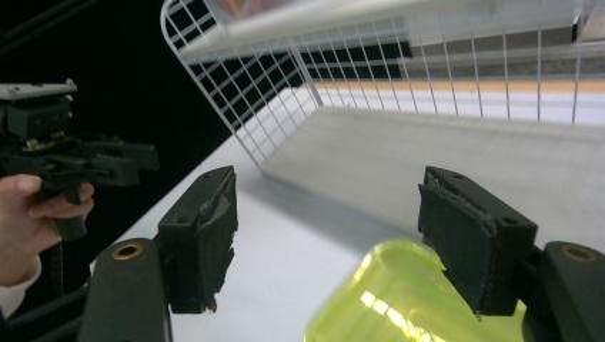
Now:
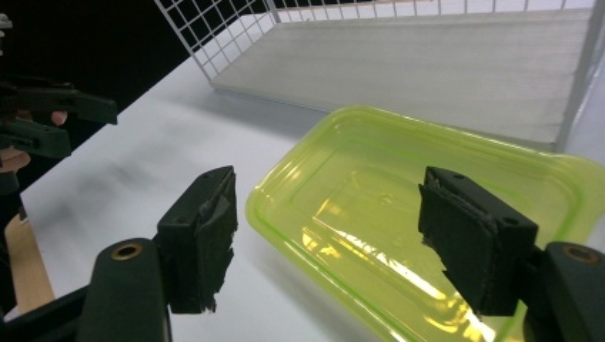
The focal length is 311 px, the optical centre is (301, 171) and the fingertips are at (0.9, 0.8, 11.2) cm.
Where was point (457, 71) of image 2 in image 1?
[504, 191]
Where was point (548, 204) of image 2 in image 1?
out of view
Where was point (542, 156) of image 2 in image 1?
out of view
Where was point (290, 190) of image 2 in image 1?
[342, 333]
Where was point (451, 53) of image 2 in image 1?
[497, 167]
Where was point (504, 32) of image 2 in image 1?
[552, 147]
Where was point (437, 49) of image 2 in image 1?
[482, 159]
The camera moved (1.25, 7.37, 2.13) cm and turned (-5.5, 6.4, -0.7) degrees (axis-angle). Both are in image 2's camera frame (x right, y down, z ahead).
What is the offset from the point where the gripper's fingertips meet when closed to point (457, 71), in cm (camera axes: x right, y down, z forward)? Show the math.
Match in image 1: (504, 191)
Lens distortion: small
With the camera's turn undone = (504, 191) rotated by (5.5, -6.4, 0.7) degrees = (457, 163)
Parallax in y = 163 - 71 = 92 px
Pixels from centre = 163 - 171 = -8 px
Depth = (focal length × move down - pixels from centre × move ahead) / parallax = (311 × 7.37 - (-8) × 2.13) / 92 = (2292.07 - (-17.04)) / 92 = 2309.11 / 92 = 25.1 cm
Right of the camera ≈ 12.7 cm
Down from the camera ≈ -8.2 cm
Offset = (right, down, depth) - fingertips = (12.7, -8.2, 25.1) - (0.9, 0.8, 11.2) = (11.8, -9.0, 13.9) cm
Between the fingers? no
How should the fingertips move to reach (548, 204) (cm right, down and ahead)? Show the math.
Match in image 1: out of view, so can't triangulate
Estimated depth ≈ 13.2 cm
Right of the camera = (x - centre x) × depth / focal length = (548 - 301) × 13.2 / 311 = 10.5 cm
Down from the camera = (y - centre y) × depth / focal length = (204 - 171) × 13.2 / 311 = 1.4 cm
Offset = (right, down, depth) - fingertips = (10.5, 1.4, 13.2) - (0.9, 0.8, 11.2) = (9.6, 0.6, 2.0) cm
Between the fingers? no
